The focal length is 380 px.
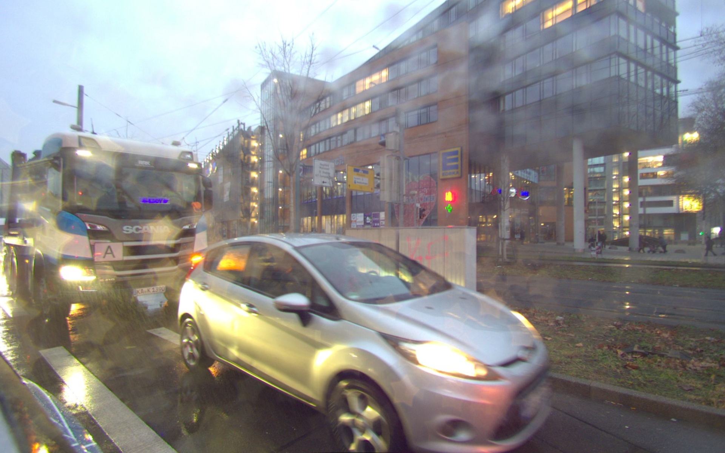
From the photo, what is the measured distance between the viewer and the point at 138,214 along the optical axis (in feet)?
21.0

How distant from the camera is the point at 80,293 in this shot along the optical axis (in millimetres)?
5794

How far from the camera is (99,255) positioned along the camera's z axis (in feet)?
19.5

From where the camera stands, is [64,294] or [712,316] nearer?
[64,294]

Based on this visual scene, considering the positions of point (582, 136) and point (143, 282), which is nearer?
point (143, 282)

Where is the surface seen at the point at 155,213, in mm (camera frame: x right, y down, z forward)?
(-3503, -196, 6531)

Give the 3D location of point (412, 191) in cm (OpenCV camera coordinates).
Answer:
(135, -78, 907)

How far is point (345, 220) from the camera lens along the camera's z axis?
173 feet

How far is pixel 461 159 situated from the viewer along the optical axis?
128 feet

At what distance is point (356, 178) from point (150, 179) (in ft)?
86.7

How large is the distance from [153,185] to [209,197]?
112 cm

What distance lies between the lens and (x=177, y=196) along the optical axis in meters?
7.68

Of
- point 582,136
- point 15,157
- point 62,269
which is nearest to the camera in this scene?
point 62,269

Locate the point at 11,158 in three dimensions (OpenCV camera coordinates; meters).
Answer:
(-8.00, -1.50, 8.74)

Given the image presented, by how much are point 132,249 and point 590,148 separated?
41.6m

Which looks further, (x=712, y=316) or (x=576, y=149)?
(x=576, y=149)

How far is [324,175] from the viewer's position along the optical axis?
3058cm

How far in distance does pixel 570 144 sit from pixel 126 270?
38.8 meters

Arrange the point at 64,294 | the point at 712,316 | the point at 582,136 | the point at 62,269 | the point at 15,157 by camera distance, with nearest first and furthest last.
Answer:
the point at 64,294
the point at 62,269
the point at 712,316
the point at 15,157
the point at 582,136

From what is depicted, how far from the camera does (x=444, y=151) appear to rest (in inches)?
1576

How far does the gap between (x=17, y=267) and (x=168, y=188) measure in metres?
3.81

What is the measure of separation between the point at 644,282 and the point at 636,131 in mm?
24789

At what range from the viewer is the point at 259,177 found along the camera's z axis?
253ft
